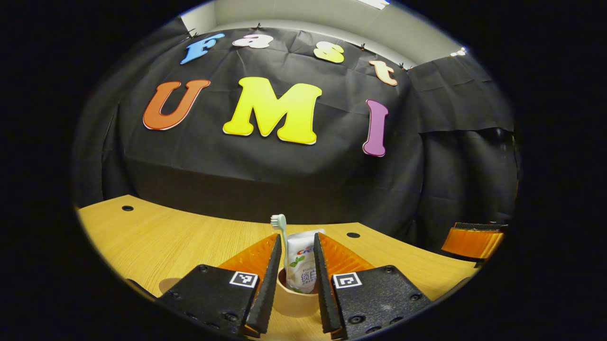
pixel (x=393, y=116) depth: 25.2 inches
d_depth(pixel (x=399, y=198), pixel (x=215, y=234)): 12.5 inches
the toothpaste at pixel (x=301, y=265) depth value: 5.1 inches
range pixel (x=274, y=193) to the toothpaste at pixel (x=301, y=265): 15.1 inches
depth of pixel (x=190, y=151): 15.9 inches
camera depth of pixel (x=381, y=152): 24.3 inches
